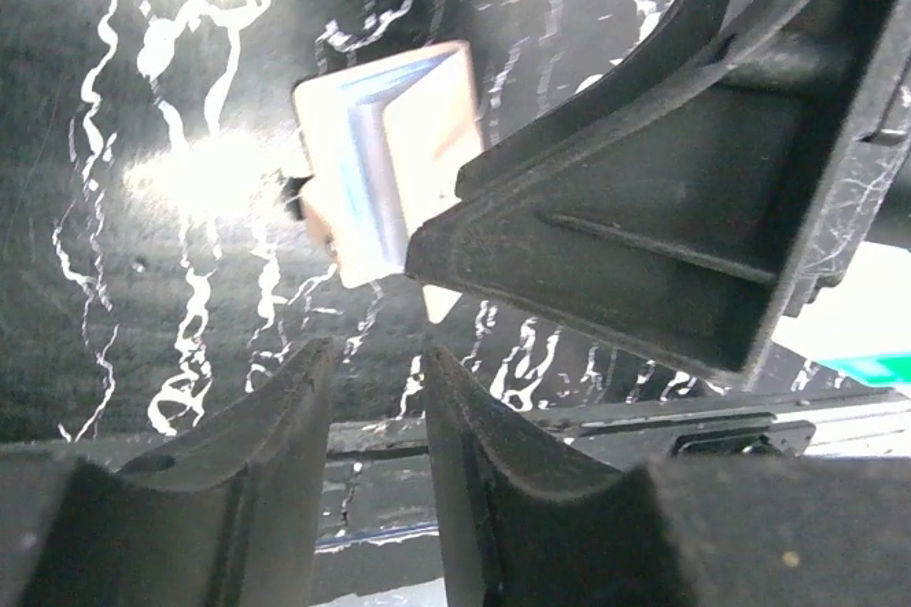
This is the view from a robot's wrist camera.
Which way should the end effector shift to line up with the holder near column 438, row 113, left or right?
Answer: right
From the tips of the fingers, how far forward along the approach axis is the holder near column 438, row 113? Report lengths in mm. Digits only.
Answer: 155
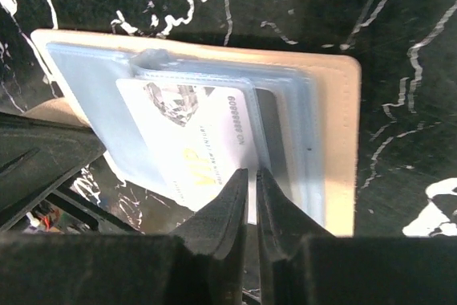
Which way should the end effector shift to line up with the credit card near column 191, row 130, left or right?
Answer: left
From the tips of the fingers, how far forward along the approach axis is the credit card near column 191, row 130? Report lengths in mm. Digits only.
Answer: 12
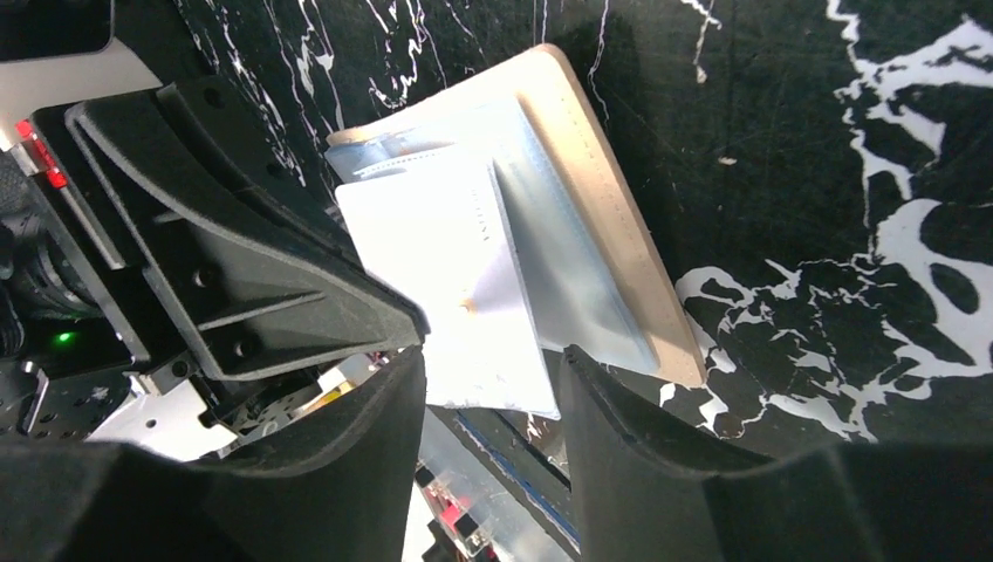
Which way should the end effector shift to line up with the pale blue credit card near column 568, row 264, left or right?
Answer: right
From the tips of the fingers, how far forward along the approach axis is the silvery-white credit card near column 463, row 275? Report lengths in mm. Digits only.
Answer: 20
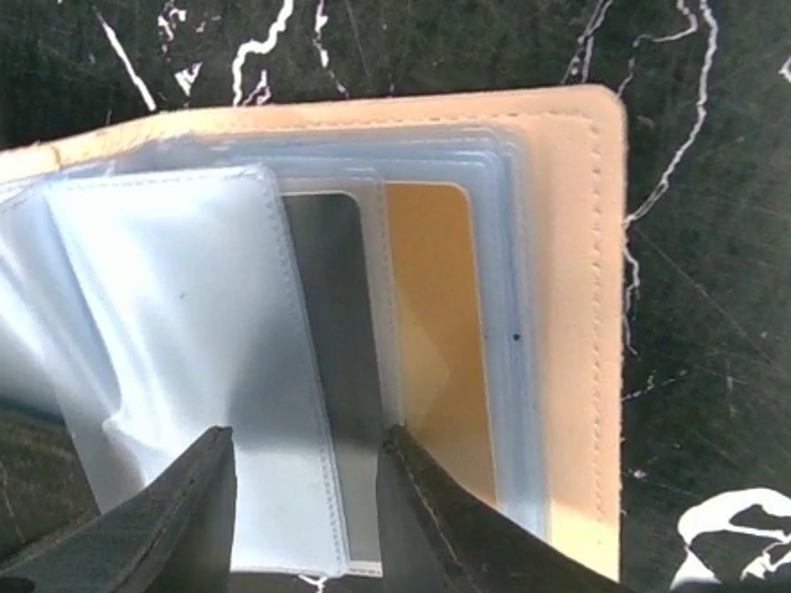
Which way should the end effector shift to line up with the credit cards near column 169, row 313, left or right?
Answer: left
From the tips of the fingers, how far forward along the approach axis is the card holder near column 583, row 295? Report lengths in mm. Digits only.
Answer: 6
